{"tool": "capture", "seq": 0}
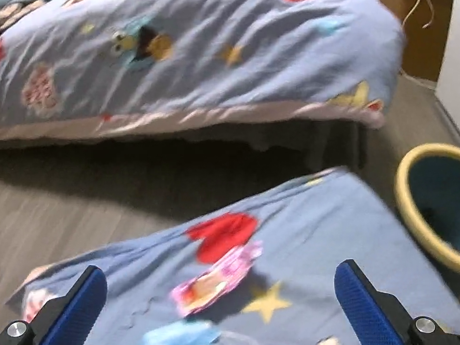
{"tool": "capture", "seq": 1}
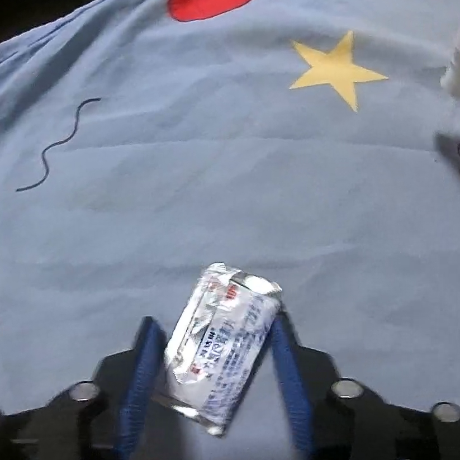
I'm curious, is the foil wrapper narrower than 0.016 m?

No.

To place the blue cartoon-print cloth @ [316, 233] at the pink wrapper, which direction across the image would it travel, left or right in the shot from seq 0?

Left.

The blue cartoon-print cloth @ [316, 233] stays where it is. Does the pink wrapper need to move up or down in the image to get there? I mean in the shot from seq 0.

Up.

